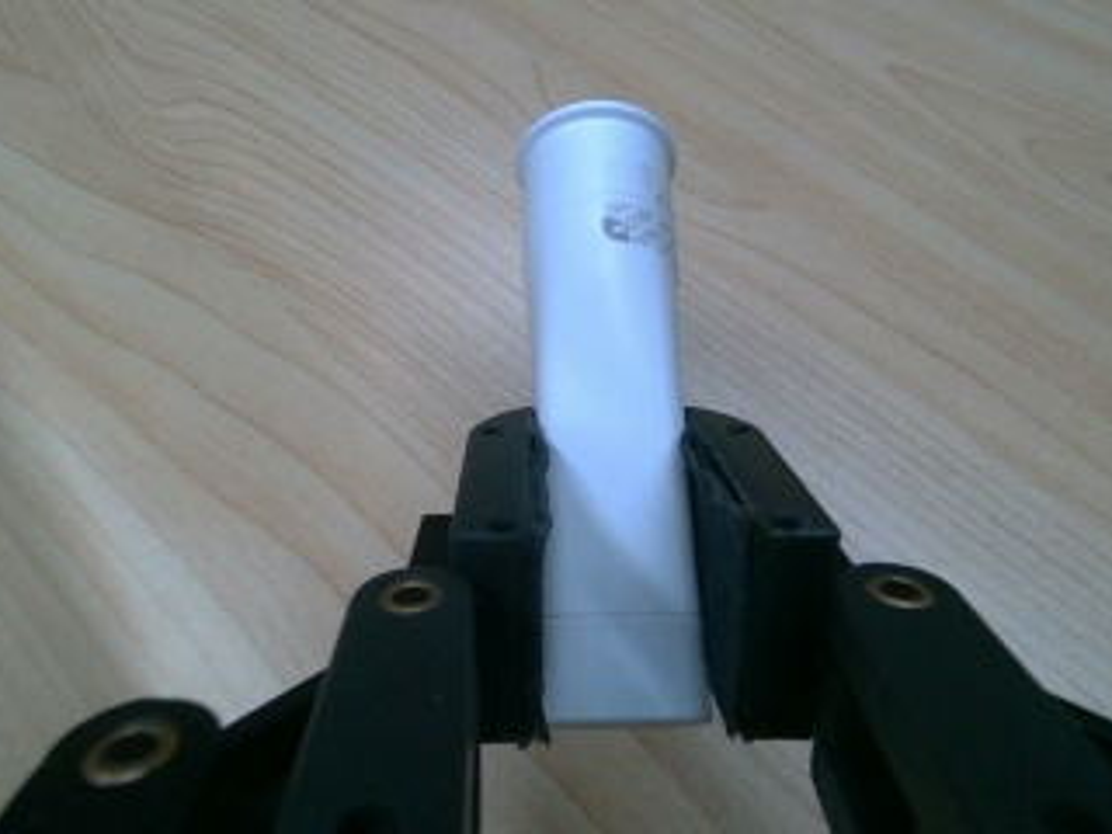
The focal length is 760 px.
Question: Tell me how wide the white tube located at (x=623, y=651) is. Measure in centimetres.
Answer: around 1.9 centimetres

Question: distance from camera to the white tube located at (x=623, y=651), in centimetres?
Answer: around 8.6 centimetres

